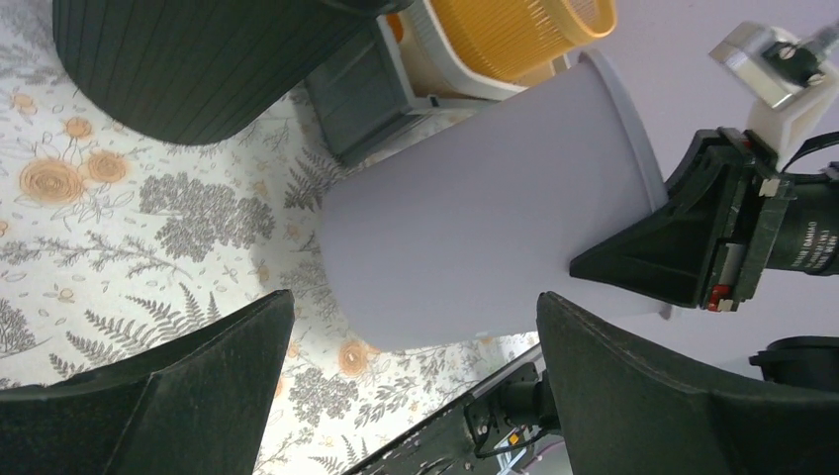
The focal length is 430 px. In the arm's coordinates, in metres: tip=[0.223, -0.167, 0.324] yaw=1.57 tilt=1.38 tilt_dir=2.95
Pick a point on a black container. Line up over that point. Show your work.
Black container: at (182, 64)
Where the gripper would land: (163, 376)
Gap right in the image ~ -0.068 m (as if seen from straight overhead; perspective puts the point's pixel right of the landing spot)
Gap up in the image ~ 0.201 m
Image right, in the arm's axes = (cos(yaw), sin(yaw)) = (cos(1.57), sin(1.57)) = (0.001, 1.000)
Image up, in the arm's axes = (-sin(yaw), cos(yaw)) = (-1.000, 0.001)
Move = gap right * image right + gap up * image up = -0.068 * (0.001, 1.000) + 0.201 * (-1.000, 0.001) = (-0.201, -0.068) m
New position = tip + move = (0.223, -0.167) + (-0.201, -0.068) = (0.022, -0.235) m
Length of the move = sqrt((-0.201)**2 + (-0.068)**2) = 0.212 m
Lined up before moving (within 0.02 m)? 0.212 >= 0.02, so no
